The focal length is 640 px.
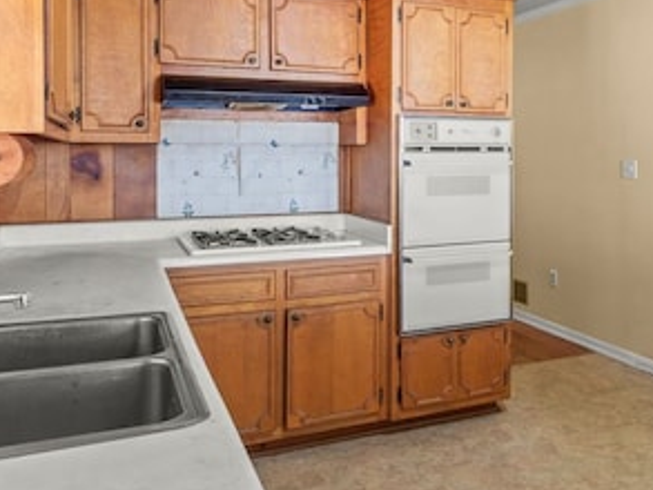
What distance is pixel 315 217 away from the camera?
3617 millimetres

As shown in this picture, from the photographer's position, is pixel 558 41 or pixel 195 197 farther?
pixel 558 41

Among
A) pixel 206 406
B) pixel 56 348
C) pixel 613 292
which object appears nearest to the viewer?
pixel 206 406

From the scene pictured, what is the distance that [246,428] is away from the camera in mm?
3056

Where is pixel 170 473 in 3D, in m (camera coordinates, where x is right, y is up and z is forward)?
(-0.20, -0.30, 0.96)

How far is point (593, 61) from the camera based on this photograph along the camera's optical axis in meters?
4.02

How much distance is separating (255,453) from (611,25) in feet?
10.7

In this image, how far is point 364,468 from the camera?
2922mm

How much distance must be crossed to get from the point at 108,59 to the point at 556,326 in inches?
136

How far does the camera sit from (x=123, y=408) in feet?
4.67

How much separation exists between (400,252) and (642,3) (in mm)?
2239

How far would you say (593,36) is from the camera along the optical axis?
4.00m

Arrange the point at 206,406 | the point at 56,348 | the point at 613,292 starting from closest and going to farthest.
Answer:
the point at 206,406 → the point at 56,348 → the point at 613,292

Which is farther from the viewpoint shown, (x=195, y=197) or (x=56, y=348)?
(x=195, y=197)

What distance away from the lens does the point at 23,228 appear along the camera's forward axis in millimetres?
3165

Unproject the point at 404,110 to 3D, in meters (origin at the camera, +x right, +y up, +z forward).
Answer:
(0.39, 0.66, 3.06)

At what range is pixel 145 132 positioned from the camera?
3133mm

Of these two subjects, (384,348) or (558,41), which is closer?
(384,348)

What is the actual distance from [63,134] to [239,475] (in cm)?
197

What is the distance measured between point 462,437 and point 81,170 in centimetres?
223

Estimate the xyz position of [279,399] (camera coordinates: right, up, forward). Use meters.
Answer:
(-0.19, -0.68, 3.09)

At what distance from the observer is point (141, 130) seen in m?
3.13

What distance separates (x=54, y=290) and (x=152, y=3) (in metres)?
1.56
